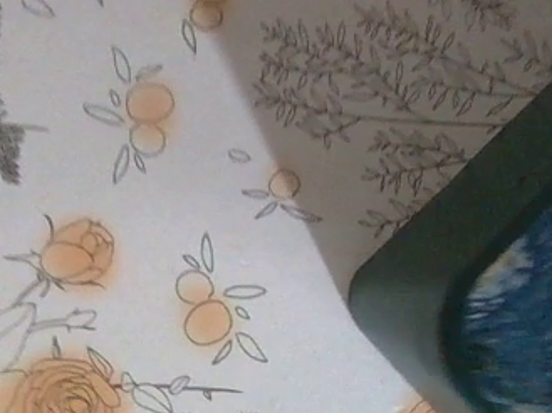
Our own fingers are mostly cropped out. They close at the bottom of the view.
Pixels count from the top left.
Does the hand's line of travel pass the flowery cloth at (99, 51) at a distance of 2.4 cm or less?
no

